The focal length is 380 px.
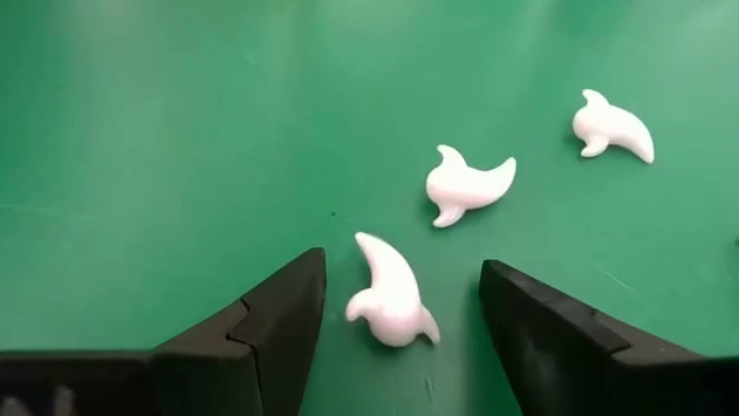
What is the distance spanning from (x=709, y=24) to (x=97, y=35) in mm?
262

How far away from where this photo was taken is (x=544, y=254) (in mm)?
113

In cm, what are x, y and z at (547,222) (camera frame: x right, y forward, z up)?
(5.6, 11.9, -0.4)

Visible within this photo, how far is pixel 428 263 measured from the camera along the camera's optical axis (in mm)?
112

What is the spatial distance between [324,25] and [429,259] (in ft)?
0.363

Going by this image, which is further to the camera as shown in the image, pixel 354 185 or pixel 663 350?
pixel 354 185

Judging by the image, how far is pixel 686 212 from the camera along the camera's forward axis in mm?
121

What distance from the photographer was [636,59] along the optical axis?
155 millimetres

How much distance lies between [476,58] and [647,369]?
13.3 centimetres

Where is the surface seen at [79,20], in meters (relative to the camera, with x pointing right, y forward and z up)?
(-0.121, 0.158, 0.078)

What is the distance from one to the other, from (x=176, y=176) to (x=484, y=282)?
0.101 m

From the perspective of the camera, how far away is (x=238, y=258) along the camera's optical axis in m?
0.112

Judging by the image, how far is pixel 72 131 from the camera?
13.0cm

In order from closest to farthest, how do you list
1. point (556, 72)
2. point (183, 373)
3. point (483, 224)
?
1. point (183, 373)
2. point (483, 224)
3. point (556, 72)

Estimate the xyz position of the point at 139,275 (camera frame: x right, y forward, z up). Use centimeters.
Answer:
(-6.5, 10.8, -1.9)

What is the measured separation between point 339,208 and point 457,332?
5.1cm

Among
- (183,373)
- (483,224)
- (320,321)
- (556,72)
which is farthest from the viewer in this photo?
(556,72)

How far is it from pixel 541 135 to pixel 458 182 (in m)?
0.044

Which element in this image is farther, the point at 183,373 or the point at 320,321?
the point at 320,321

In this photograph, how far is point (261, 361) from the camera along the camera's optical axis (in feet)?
0.201

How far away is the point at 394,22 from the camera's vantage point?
163 millimetres

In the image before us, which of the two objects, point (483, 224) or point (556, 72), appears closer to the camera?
point (483, 224)

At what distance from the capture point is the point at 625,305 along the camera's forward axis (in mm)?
106
